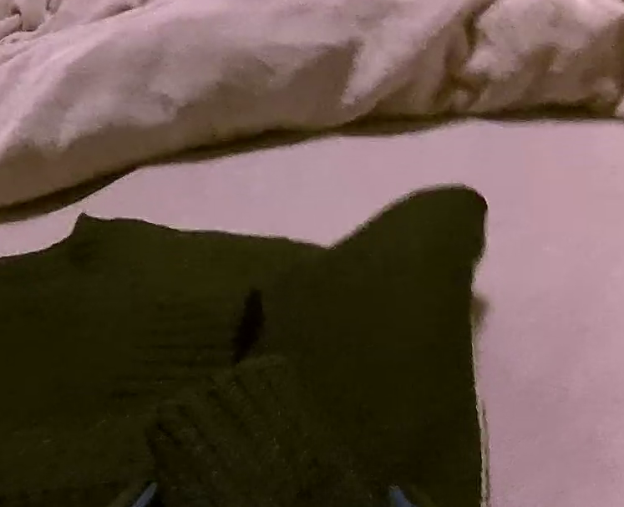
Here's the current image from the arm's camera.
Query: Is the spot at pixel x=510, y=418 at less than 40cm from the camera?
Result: Yes.
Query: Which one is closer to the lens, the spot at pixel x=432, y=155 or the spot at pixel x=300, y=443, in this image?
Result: The spot at pixel x=300, y=443.
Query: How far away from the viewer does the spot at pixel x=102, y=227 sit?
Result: 34.4cm.
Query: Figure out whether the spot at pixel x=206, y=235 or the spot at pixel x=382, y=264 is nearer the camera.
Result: The spot at pixel x=382, y=264.
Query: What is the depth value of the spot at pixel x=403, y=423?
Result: 15.4cm.
